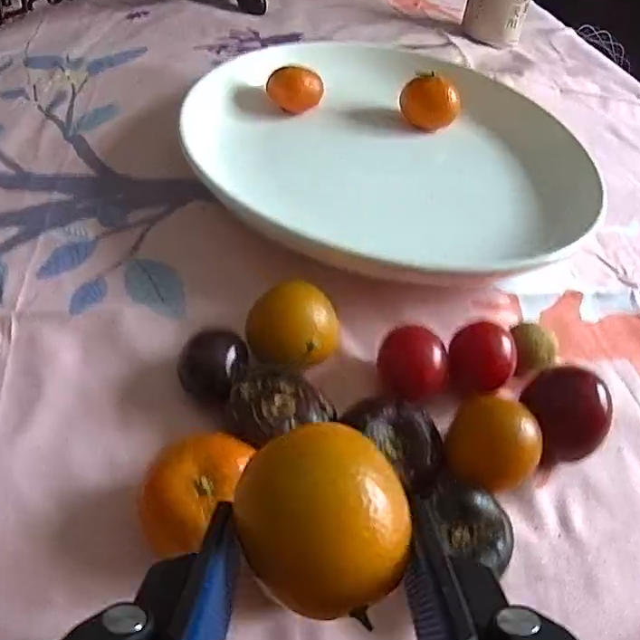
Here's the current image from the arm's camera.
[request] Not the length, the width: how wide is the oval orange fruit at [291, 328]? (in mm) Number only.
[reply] 36
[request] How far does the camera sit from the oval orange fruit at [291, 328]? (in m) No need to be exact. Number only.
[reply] 0.21
